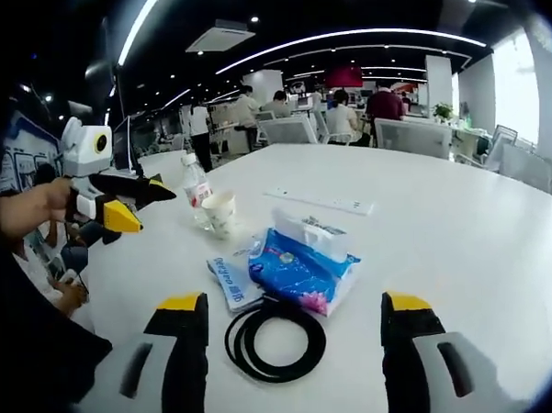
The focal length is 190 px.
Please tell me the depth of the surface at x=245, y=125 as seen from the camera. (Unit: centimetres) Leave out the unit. 339.3
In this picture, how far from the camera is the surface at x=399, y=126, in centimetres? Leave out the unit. 83.0
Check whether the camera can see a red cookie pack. No
